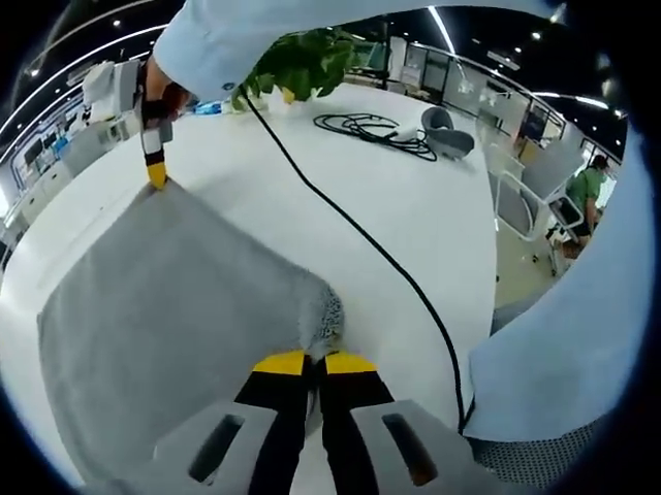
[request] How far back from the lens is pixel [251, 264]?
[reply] Depth: 17.8 cm.
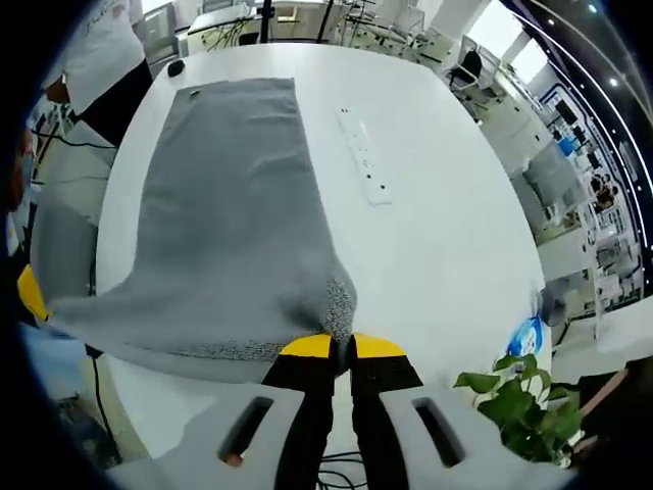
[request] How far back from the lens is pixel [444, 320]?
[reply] Depth: 34.6 cm.
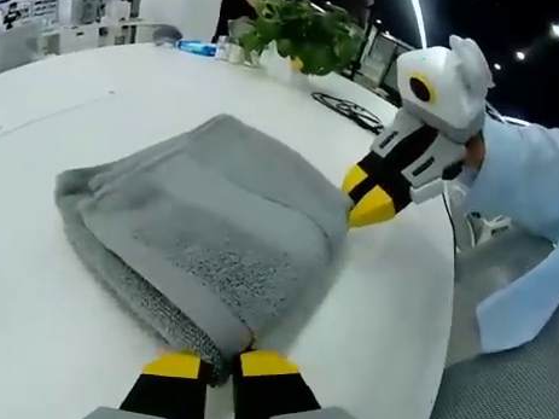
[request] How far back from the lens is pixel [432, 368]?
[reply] Depth: 17.4 cm.
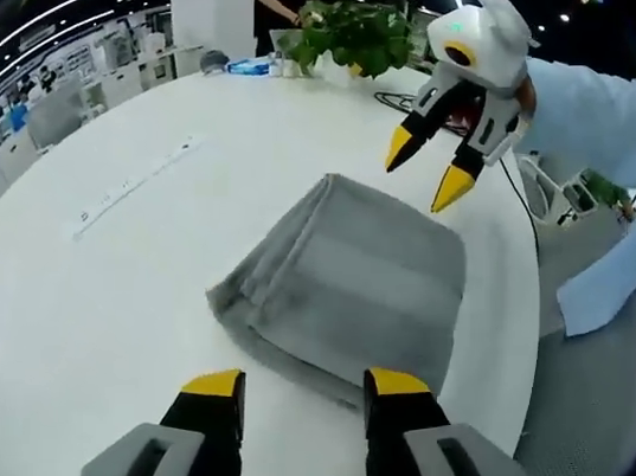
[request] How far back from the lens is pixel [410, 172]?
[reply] Depth: 37.2 cm.
